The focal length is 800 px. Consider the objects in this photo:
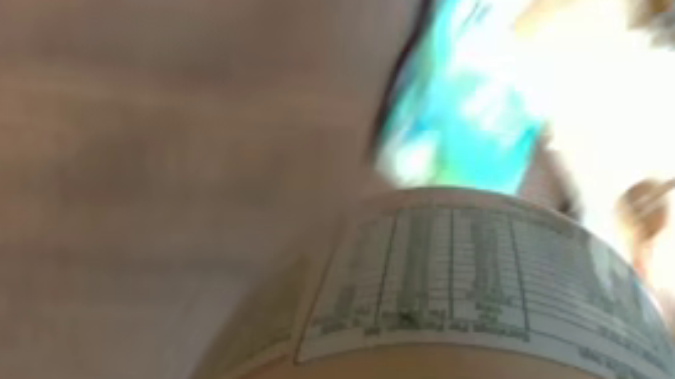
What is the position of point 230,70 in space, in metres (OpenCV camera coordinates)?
(-0.041, -0.046, 0.320)

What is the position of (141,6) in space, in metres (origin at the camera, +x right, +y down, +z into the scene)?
(-0.073, -0.069, 0.317)

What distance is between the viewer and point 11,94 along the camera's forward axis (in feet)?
1.077

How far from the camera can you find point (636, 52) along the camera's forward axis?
27.2cm

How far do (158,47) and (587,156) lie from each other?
0.168 m

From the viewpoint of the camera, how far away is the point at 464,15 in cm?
28.5

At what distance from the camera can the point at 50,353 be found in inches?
13.86

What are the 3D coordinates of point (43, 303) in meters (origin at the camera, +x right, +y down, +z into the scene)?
(-0.124, 0.049, 0.347)

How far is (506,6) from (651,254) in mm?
107

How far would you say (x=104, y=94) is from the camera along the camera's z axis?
32.6cm

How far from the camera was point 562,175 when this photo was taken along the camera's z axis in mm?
311

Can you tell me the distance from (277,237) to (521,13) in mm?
131

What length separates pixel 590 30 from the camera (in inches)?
10.84

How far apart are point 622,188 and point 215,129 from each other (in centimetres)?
15.9

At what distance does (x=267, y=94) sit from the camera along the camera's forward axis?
32.1 cm

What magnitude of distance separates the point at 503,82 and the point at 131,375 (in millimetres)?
202

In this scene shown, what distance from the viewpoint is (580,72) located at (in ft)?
0.907

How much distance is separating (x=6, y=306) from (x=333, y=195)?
14.9 cm
